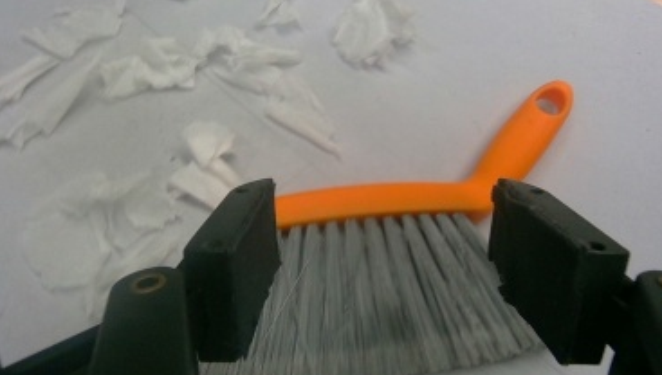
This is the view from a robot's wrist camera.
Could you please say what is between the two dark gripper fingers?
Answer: The brush is between the two gripper fingers, with its handle reaching out towards the upper right.
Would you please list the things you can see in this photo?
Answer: I can see an orange brush with grey bristles, crumpled pieces of white tissue or paper, a pale surface and two dark gripper fingers.
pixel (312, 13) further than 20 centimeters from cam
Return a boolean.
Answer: True
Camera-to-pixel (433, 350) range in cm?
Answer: 14.3 centimeters
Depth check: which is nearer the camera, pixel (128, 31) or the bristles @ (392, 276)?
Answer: The bristles @ (392, 276)
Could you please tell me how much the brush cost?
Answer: I'm sorry, but I can't tell the brush's price from this photo.
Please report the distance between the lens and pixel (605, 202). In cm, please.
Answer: 19.2 centimeters
